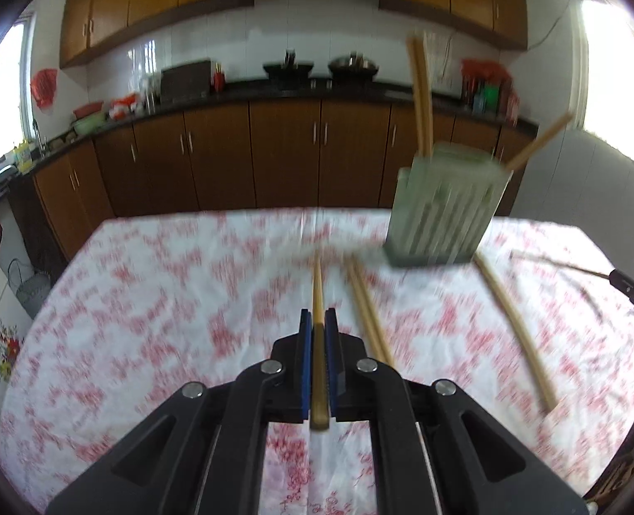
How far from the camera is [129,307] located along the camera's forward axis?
0.772 ft

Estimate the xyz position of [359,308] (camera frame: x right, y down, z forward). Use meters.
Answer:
(0.044, 0.053, 0.256)

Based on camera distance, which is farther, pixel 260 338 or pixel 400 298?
pixel 400 298

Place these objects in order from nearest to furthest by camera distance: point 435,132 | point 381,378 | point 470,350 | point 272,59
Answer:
point 381,378 → point 470,350 → point 435,132 → point 272,59

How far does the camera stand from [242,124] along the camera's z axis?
118.1 centimetres

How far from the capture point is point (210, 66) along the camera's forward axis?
4.288 feet

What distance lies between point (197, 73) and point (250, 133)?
2.711ft

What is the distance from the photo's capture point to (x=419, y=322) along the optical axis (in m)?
0.24

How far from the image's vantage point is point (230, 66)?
136.0cm

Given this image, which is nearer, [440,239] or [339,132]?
[440,239]

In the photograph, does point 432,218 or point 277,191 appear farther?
point 277,191

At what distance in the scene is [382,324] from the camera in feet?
0.79

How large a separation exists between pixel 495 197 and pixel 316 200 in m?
1.32

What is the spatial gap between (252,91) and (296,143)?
434mm

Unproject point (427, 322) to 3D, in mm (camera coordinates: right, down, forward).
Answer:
(115, 67, 242)

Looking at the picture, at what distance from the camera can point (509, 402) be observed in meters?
0.16

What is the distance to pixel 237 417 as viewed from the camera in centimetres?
5.4

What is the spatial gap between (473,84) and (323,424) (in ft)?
7.25

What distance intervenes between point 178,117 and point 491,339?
156.1 cm

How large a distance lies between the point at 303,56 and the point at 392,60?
0.64 metres

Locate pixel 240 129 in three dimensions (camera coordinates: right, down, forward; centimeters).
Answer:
(-41.0, -68.3, 120.0)

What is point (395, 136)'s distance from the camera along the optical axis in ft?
4.15

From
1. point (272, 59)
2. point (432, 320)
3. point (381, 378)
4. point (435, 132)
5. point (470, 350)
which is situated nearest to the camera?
point (381, 378)
